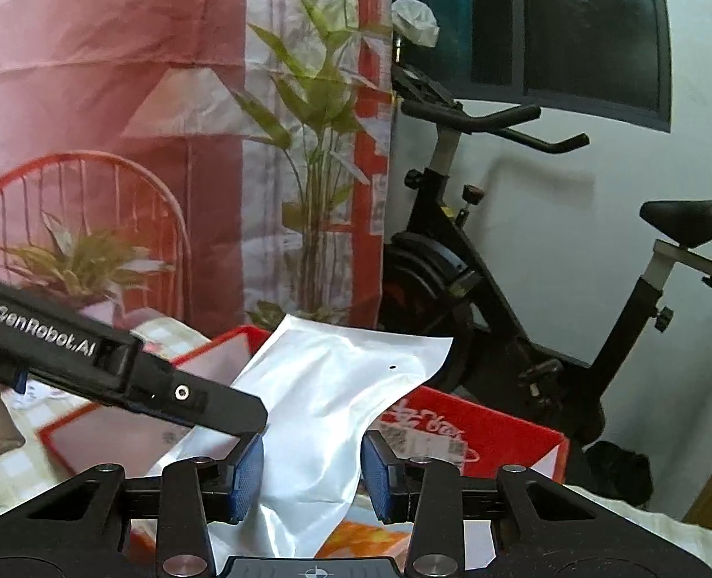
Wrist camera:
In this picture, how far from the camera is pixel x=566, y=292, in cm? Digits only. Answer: 111.9
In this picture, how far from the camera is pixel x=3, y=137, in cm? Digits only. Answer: 42.1
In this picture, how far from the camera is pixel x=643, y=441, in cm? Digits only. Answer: 99.2
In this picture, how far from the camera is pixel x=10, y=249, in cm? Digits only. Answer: 47.4
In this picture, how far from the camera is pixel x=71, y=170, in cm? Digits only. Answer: 51.7
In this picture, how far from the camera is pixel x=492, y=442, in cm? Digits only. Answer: 29.9
